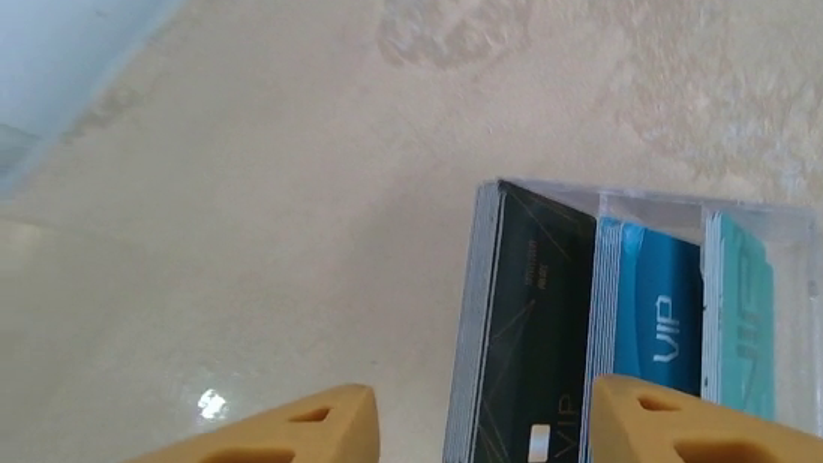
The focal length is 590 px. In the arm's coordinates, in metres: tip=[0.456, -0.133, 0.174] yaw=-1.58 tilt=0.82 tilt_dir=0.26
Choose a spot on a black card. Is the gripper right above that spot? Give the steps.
Black card: at (534, 357)
Where the gripper would land: (565, 396)
Offset right in the picture ≈ -0.008 m
Offset up in the picture ≈ 0.012 m
Picture right, in the arm's axes = (cos(yaw), sin(yaw)) = (cos(-1.58), sin(-1.58)) = (-0.009, -1.000)
Picture up, in the arm's axes = (-sin(yaw), cos(yaw)) = (1.000, -0.009)
Move = offset right × picture right + offset up × picture up = -0.008 × (-0.009, -1.000) + 0.012 × (1.000, -0.009) = (0.012, 0.008) m
New position = tip + move = (0.456, -0.133) + (0.012, 0.008) = (0.468, -0.125) m
Distance to move = √(0.012² + 0.008²) = 0.014 m
Lined up (within 0.02 m)? 0.014 < 0.02, so yes
